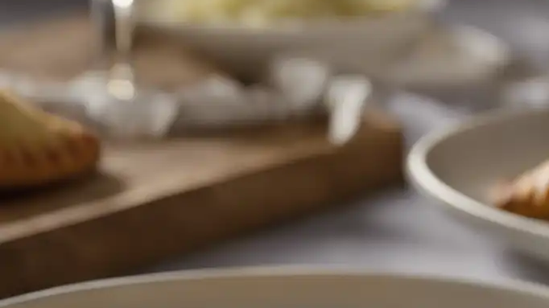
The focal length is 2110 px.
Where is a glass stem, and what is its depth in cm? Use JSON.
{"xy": [115, 22], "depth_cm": 103.9}
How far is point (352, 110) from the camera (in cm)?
94.5
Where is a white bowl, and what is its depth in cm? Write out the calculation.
Position in the image: (303, 33)
Endpoints: (142, 30), (444, 6)
Span in the image = sqrt((444 - 142)^2 + (30 - 6)^2) = 303 px
Actual span: about 15.5 cm
Depth = focal length * actual span / span in the image = 2110 * 15.5 / 303 = 107.9 cm
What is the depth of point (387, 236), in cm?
86.9
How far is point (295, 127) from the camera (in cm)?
95.6
